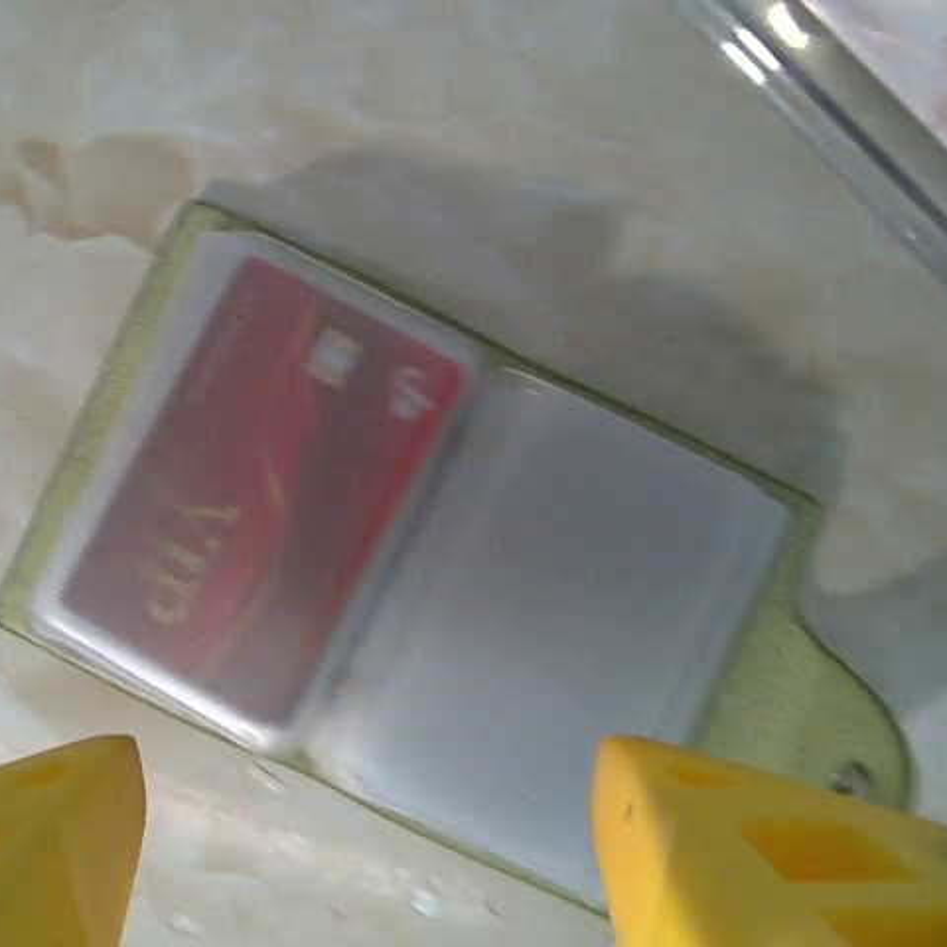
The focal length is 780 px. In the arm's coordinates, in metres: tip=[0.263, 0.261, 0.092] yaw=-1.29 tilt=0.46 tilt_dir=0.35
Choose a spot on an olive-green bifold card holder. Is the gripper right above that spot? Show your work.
Olive-green bifold card holder: pixel (600, 573)
Spot straight below the gripper: (377, 651)
Error right in the image: about 0.047 m
Error up in the image: about 0.017 m
Image right, in the arm's axes = (cos(yaw), sin(yaw)) = (cos(-1.29), sin(-1.29)) = (0.277, -0.961)
Image up, in the arm's axes = (-sin(yaw), cos(yaw)) = (0.961, 0.277)
Move = error right * image right + error up * image up = 0.047 * (0.277, -0.961) + 0.017 * (0.961, 0.277) = (0.029, -0.040) m
Goal = tip + move = (0.263, 0.261) + (0.029, -0.040) = (0.292, 0.221) m
Distance to move = sqrt(0.029^2 + (-0.040)^2) = 0.049 m
Lined up (within 0.02 m)? 0.049 >= 0.02, so no
